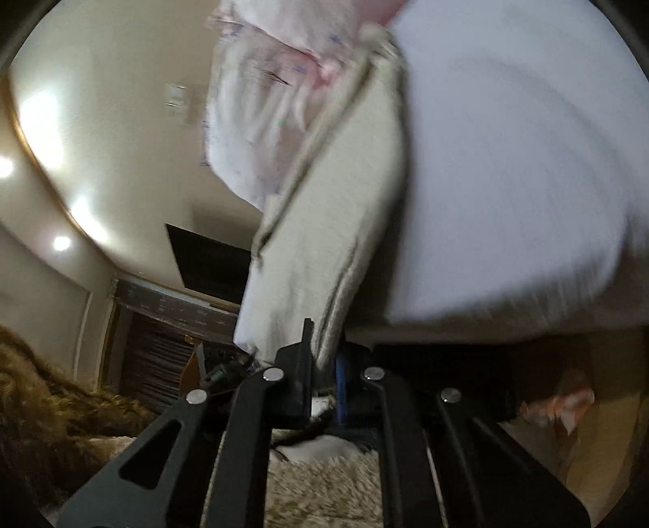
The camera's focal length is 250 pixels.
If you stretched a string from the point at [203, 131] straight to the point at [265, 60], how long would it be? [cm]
45.5 centimeters.
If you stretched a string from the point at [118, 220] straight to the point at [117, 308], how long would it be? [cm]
228.8 centimeters.
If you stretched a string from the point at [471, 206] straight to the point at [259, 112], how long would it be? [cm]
53.5 centimeters.
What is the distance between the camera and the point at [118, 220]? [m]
1.402 meters.
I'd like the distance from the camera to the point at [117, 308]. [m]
2.793 meters.
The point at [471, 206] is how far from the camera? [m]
0.084 meters.
